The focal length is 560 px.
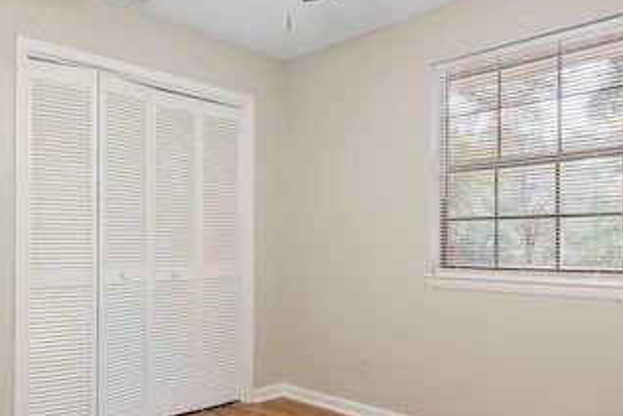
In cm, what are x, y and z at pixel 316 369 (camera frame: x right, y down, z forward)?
(1, 116, 401)

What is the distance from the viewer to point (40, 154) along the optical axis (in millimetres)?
2816

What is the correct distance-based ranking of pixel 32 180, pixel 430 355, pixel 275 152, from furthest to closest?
1. pixel 275 152
2. pixel 430 355
3. pixel 32 180

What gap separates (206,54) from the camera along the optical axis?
3791 mm

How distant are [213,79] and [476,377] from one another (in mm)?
2478

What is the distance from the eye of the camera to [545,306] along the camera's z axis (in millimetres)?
3070

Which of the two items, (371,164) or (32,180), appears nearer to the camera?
(32,180)

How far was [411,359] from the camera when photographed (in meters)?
3.52

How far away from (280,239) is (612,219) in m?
2.14

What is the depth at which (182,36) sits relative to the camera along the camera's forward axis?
143 inches

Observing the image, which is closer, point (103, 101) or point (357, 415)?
point (103, 101)

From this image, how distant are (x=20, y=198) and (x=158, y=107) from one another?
1.12 m

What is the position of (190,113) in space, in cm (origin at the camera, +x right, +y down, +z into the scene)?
(-83, -63, 370)

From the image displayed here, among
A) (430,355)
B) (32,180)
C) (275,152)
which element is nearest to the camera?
(32,180)

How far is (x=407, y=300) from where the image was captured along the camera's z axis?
3563 millimetres

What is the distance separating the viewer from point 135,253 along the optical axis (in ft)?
10.8

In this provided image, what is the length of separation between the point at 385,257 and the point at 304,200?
0.82 meters

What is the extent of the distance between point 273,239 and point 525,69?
6.46 ft

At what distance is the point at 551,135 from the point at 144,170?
2.27m

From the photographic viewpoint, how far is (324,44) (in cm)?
408

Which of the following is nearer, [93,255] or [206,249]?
[93,255]

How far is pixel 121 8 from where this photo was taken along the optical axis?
128 inches

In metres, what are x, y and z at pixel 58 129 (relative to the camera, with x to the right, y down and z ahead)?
(-1.39, -0.43, 2.90)
